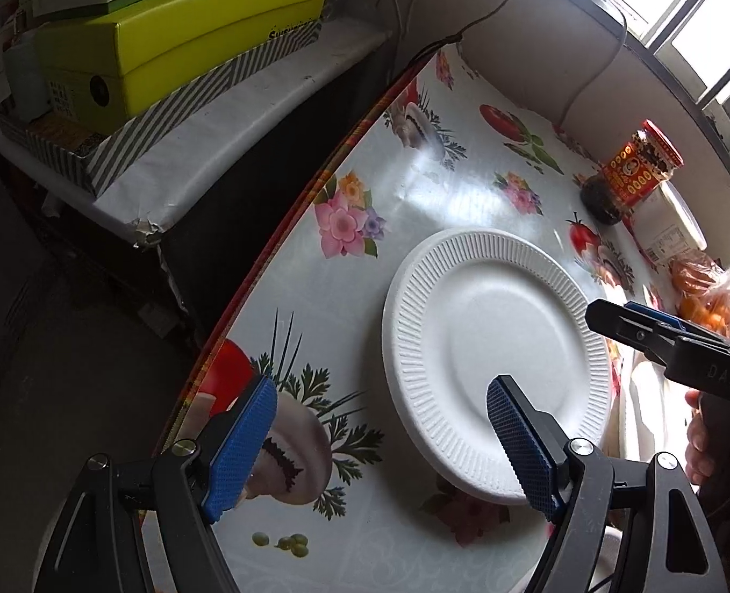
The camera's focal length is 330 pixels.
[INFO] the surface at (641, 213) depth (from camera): 32.9 centimetres
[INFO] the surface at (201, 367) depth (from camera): 12.5 centimetres
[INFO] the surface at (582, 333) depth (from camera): 20.3 centimetres
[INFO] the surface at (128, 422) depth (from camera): 56.9 centimetres
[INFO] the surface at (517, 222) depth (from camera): 25.0 centimetres
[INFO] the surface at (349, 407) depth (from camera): 15.3 centimetres
